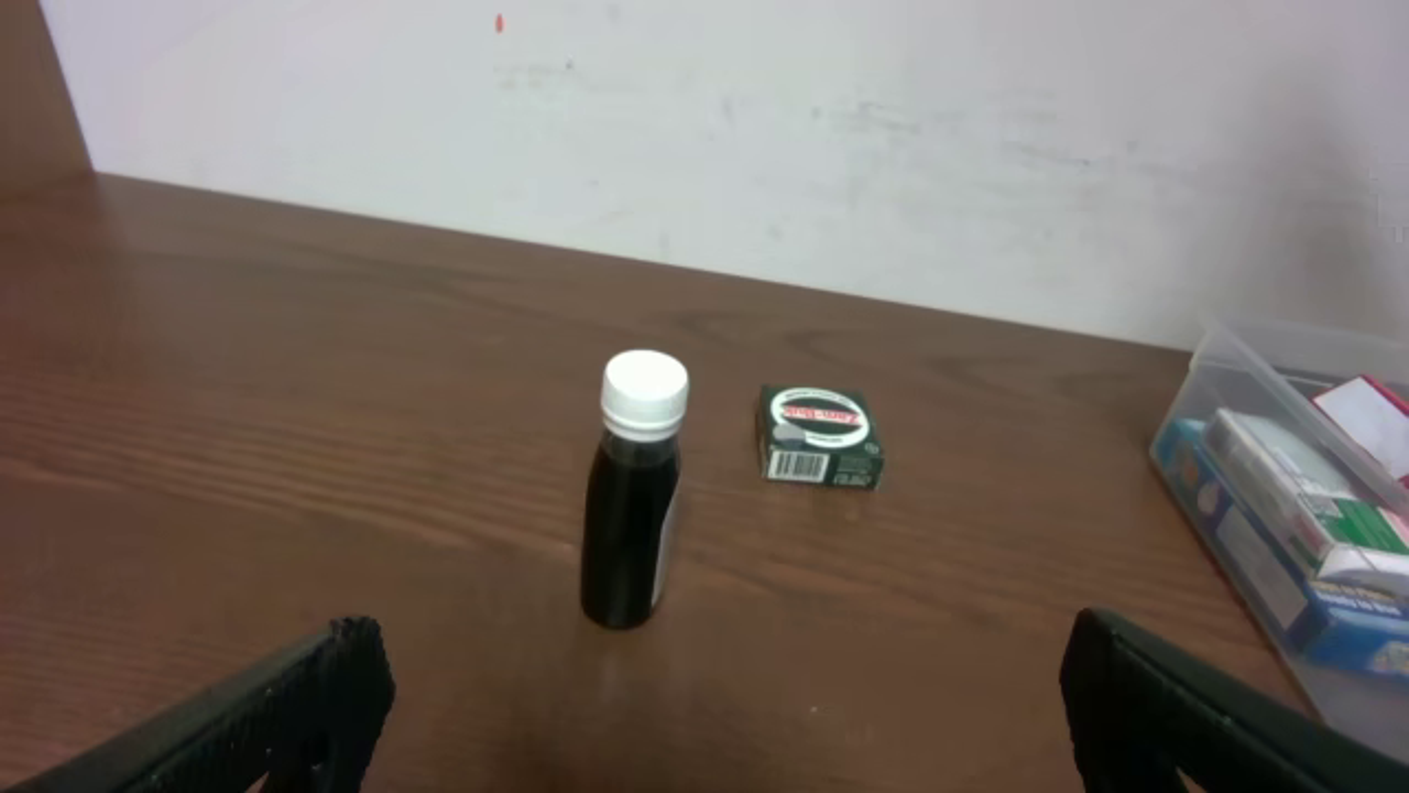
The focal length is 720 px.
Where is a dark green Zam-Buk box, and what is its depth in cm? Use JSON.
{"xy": [820, 441], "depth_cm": 38.2}
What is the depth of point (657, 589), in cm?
29.5
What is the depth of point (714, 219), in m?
0.595
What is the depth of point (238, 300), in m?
0.470
